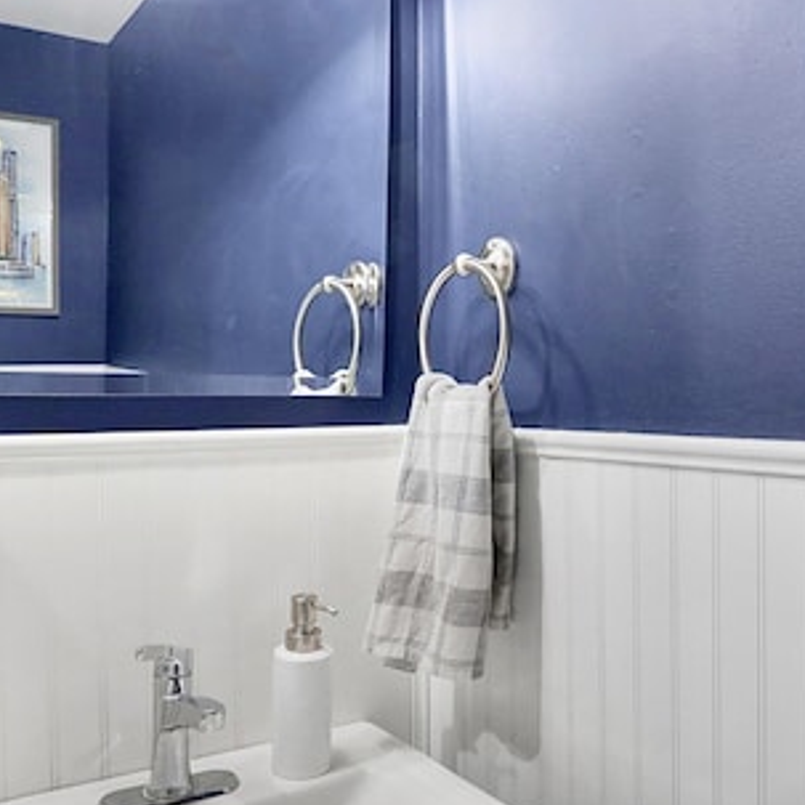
need width of the white and gray towel at (x=450, y=532)
[inches] -> 5.1
How big is the white soap dispenser at (x=304, y=694) along its longest side, in inches? -> 7.2
Measure the white and gray towel at (x=450, y=532) for me, longest side. [inches] -> 11.8
Does the white soap dispenser at (x=304, y=694) surpass 1 inch in width? -> Yes.
